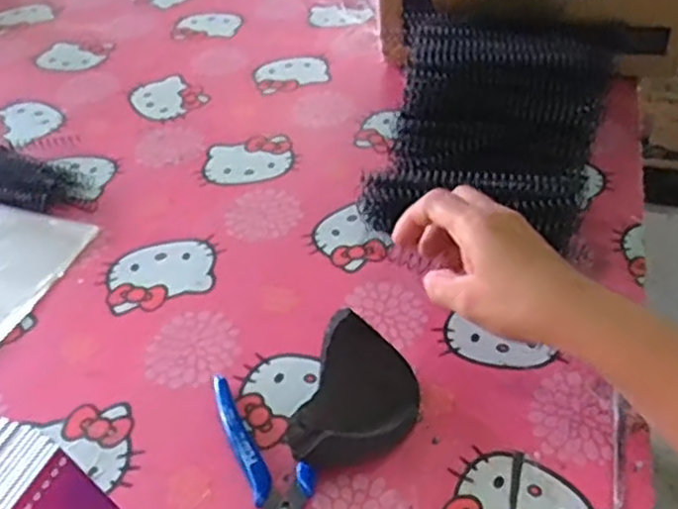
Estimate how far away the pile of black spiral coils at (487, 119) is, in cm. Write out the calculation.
Edge pixels: (440, 12), (389, 235)
True size ≈ 19.8 cm
Apparent size = sqrt((440 - 389)^2 + (235 - 12)^2) = 229 px
Focal length ≈ 720 px
Depth = focal length * true size / apparent size = 720 * 19.8 / 229 = 62.3 cm
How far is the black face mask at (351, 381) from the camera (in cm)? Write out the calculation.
Edge pixels: (373, 327), (315, 472)
True size ≈ 9.3 cm
Apparent size = sqrt((373 - 315)^2 + (472 - 327)^2) = 156 px
Depth = focal length * true size / apparent size = 720 * 9.3 / 156 = 42.9 cm
